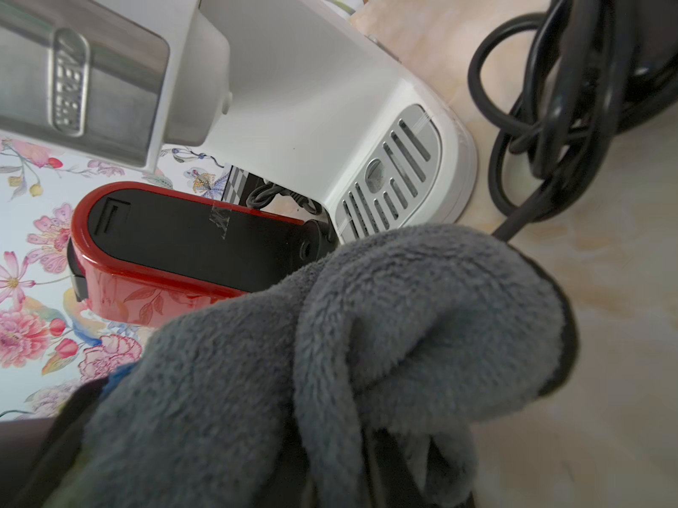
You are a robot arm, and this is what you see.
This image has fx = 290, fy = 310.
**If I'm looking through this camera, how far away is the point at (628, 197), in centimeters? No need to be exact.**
Maybe 11 cm.

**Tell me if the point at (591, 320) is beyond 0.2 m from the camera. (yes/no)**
no

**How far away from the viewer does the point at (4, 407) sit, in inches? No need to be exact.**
Approximately 25 in.

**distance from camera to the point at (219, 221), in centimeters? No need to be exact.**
That's 28 cm.

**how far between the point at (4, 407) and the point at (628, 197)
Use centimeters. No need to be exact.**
Around 103 cm, point to point.

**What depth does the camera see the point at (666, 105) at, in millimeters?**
86 mm, roughly.

